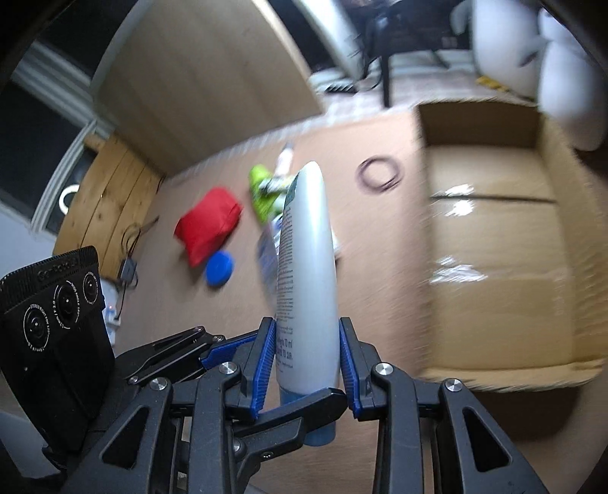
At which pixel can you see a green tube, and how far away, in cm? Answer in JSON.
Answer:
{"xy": [262, 189], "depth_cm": 31.5}

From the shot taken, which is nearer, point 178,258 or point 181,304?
point 181,304

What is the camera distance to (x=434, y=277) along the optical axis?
0.611 feet

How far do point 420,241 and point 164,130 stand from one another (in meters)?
0.63

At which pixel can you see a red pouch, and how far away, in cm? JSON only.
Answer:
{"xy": [209, 224], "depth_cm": 33.0}

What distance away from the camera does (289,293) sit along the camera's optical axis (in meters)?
0.09

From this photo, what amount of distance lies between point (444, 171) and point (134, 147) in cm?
83.4

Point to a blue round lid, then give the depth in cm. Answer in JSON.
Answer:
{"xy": [219, 268], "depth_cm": 32.0}

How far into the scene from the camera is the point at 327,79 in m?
0.39

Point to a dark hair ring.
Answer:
(380, 175)

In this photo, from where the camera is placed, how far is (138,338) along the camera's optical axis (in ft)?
1.39

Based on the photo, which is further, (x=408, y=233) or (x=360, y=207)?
(x=360, y=207)

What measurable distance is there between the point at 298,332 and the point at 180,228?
351 millimetres

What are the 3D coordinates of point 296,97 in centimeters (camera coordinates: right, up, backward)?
(-1.5, 29.4, -33.9)

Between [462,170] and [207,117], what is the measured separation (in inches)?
19.41

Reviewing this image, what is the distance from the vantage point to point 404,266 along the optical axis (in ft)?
0.69

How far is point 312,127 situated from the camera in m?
0.36

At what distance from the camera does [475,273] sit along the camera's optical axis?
6.63 inches

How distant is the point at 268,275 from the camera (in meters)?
0.27

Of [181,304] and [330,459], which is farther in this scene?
[181,304]

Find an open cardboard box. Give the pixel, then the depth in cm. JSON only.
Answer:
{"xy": [494, 266], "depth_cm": 16.0}

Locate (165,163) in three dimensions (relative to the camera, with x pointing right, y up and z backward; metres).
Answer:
(-0.426, 0.306, -0.577)
